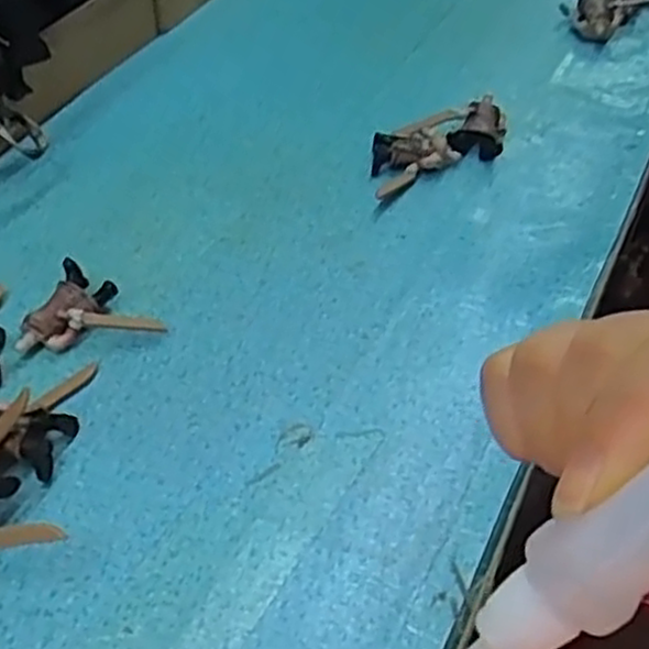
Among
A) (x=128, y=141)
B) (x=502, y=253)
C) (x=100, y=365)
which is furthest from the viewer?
(x=128, y=141)

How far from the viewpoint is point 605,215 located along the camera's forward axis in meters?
0.54

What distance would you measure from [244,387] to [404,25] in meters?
0.43

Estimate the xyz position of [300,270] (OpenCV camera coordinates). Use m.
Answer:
(-0.014, -0.033, 0.502)

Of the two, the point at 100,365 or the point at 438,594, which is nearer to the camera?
the point at 438,594

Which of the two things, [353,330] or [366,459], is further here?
[353,330]

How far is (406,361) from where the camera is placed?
1.464 feet

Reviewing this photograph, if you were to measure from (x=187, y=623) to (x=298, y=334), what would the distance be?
0.17 metres

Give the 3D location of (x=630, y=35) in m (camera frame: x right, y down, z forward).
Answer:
(0.267, -0.251, 0.724)

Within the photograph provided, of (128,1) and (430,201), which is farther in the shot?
(128,1)

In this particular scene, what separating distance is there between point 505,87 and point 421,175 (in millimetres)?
125

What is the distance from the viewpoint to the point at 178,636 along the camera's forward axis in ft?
1.10

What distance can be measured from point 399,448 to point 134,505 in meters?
0.13

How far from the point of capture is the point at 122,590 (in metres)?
0.35

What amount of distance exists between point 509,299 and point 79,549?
0.891 feet

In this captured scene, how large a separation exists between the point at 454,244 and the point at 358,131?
6.01 inches

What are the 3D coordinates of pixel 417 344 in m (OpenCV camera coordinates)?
(0.052, 0.012, 0.457)

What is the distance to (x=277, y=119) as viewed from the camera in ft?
2.05

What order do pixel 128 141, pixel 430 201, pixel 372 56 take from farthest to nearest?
1. pixel 372 56
2. pixel 128 141
3. pixel 430 201

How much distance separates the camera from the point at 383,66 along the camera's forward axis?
27.13 inches

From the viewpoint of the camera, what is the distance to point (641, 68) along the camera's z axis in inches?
26.62

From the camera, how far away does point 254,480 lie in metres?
0.39

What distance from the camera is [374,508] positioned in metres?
0.38
